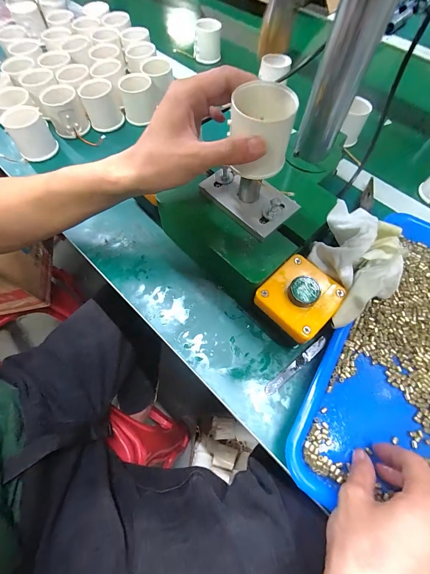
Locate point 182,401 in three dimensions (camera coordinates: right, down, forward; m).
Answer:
(-0.099, 0.349, 0.796)

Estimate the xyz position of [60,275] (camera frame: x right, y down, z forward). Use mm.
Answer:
(-592, -45, 995)

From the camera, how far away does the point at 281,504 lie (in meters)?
0.23

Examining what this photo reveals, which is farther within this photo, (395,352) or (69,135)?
(69,135)

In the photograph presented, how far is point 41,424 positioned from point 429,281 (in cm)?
53.3

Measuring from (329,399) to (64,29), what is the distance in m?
0.72

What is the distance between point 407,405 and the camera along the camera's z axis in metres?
0.26

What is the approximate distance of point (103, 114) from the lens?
0.46 metres

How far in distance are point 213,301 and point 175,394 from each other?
593 millimetres

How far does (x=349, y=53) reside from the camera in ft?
0.76

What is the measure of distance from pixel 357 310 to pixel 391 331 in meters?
0.07

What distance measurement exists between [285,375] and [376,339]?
4.29 inches

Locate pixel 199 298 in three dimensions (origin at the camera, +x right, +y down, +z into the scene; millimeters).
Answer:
(-18, 14, 313)

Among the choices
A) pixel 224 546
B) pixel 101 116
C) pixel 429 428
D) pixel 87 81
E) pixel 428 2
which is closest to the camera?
pixel 224 546

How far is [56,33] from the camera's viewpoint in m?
0.46

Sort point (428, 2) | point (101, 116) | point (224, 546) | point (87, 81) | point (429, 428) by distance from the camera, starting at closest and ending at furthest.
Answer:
point (224, 546), point (429, 428), point (87, 81), point (101, 116), point (428, 2)

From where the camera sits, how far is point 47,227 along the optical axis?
0.942 feet

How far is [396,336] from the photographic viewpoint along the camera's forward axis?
28.4cm

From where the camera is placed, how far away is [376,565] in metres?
0.15

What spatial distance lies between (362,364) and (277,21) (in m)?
0.29

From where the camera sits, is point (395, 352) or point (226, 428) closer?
point (395, 352)

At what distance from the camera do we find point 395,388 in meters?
0.27
